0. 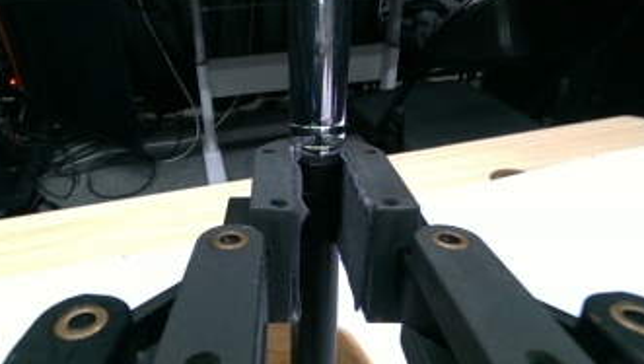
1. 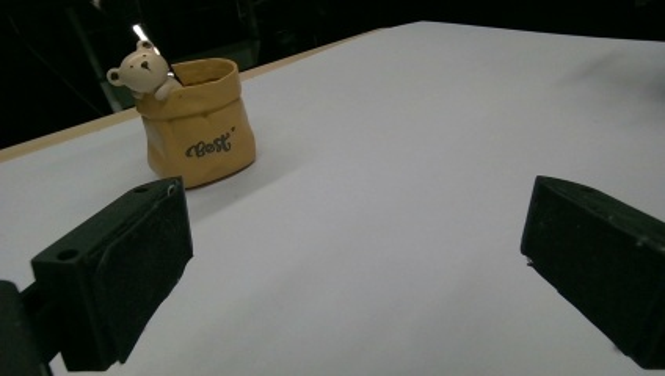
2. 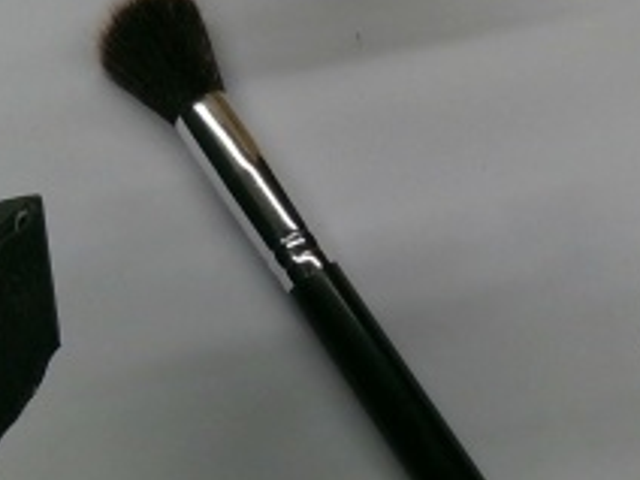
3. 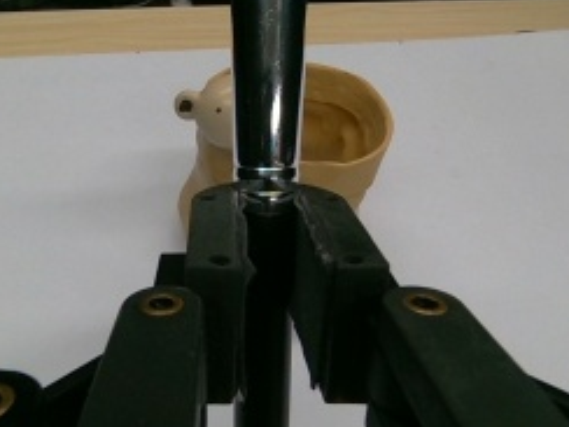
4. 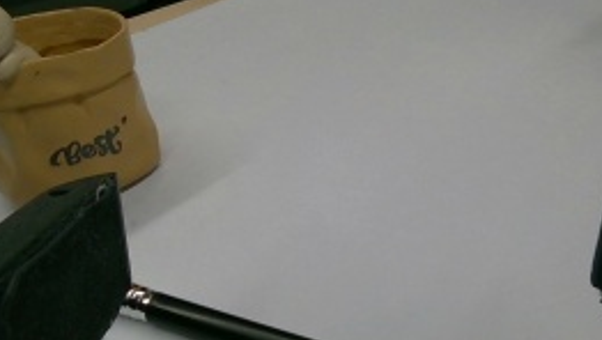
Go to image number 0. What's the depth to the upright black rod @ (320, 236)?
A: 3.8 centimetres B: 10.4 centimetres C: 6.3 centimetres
B
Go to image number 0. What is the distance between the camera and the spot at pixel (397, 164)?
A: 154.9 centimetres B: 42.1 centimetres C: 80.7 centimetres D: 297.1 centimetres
B
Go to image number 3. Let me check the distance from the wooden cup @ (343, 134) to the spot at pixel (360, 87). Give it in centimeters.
2.2 centimetres
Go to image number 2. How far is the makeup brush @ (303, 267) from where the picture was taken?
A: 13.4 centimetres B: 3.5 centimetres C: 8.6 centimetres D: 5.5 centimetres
A
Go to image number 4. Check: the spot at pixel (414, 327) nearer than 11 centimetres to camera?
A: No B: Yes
A
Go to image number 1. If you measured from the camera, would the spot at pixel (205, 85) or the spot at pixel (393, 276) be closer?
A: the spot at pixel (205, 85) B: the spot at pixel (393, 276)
B
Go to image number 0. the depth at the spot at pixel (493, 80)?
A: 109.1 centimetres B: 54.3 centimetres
A
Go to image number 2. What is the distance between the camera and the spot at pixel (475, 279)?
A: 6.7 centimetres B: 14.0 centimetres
B
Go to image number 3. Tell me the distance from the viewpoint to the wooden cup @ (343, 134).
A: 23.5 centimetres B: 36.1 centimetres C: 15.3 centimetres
A
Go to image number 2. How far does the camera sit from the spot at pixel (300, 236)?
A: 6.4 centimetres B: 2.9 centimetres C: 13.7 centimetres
C
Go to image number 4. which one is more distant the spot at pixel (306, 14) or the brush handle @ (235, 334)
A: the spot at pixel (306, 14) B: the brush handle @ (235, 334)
A
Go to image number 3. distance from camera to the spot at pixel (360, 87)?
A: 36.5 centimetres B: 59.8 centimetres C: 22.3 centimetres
C
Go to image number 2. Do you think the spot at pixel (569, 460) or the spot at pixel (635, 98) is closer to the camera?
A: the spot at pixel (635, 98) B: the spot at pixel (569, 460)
B
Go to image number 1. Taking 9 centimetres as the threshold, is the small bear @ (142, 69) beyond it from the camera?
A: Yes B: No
A
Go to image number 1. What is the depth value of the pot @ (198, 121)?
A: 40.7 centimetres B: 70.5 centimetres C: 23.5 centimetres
C
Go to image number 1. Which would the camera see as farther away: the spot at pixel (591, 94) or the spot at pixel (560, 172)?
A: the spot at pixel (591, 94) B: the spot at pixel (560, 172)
A
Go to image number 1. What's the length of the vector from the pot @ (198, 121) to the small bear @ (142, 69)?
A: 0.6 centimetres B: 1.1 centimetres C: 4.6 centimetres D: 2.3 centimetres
C
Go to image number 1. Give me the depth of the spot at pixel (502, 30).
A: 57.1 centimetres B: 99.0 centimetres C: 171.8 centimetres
A
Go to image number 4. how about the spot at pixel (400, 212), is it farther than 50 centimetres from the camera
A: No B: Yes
A
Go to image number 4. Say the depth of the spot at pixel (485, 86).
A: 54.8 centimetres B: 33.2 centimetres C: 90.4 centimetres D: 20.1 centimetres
B
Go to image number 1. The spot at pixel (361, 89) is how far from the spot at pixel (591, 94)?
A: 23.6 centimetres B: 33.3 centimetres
A
